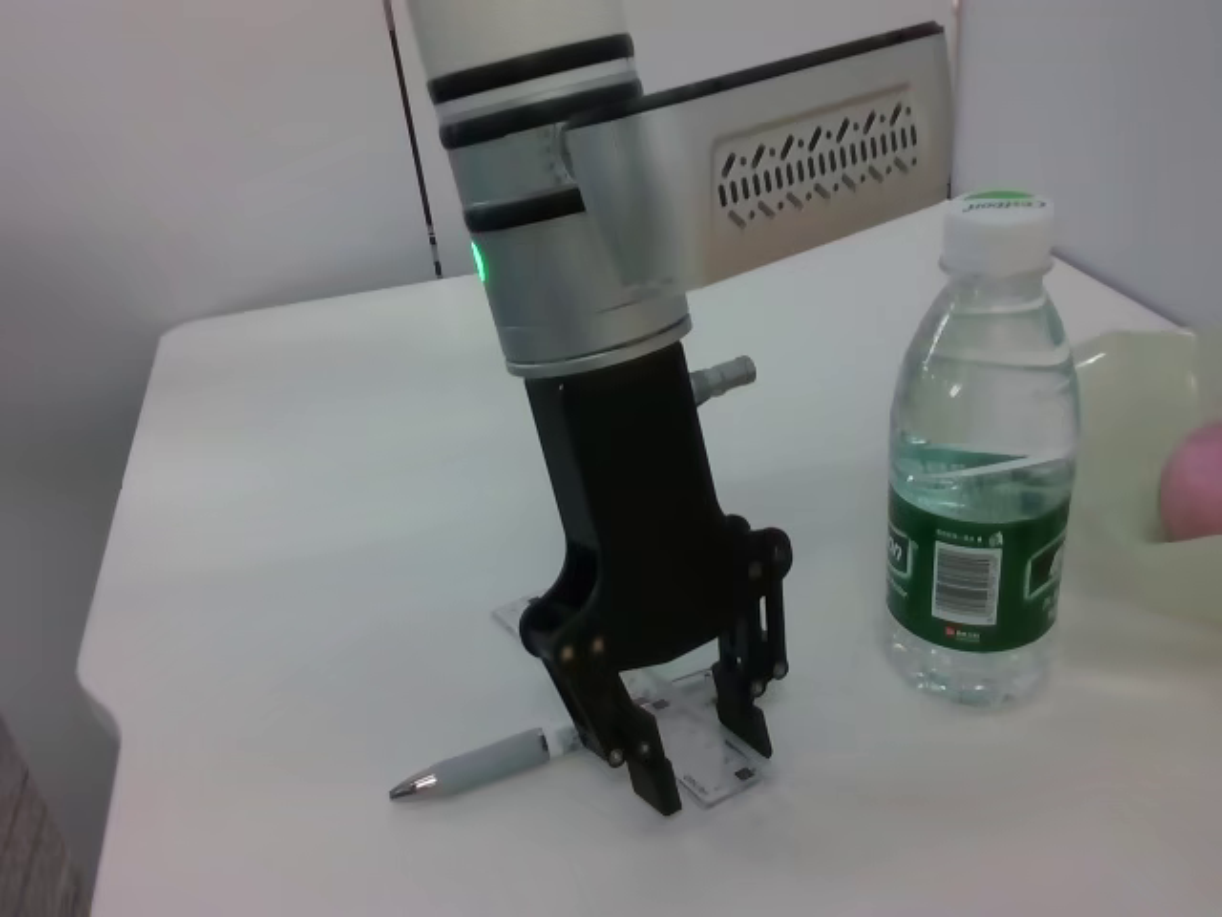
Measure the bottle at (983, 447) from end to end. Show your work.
Actual size ≈ 17.9 cm
Edges: (975, 705), (991, 192)
Size in the image = √((991 - 975)² + (705 - 192)²) = 513 px
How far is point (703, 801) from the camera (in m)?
0.39
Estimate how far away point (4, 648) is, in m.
0.91
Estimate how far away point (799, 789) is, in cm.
38.8
